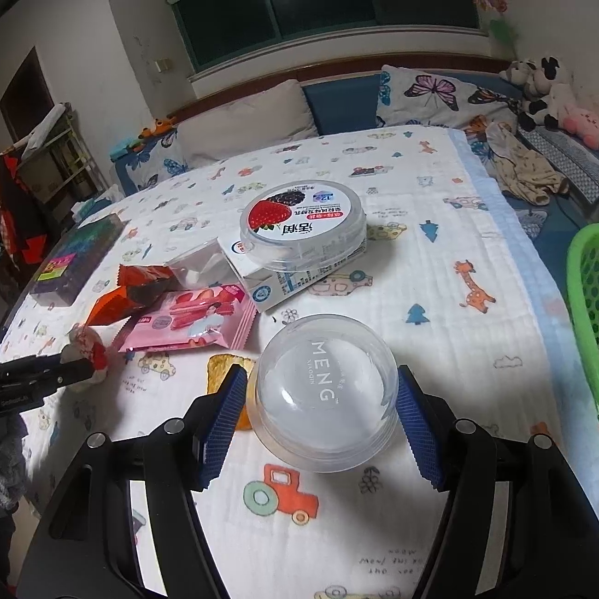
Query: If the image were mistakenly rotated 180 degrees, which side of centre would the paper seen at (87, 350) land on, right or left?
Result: right
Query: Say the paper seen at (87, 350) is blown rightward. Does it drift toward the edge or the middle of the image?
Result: the middle
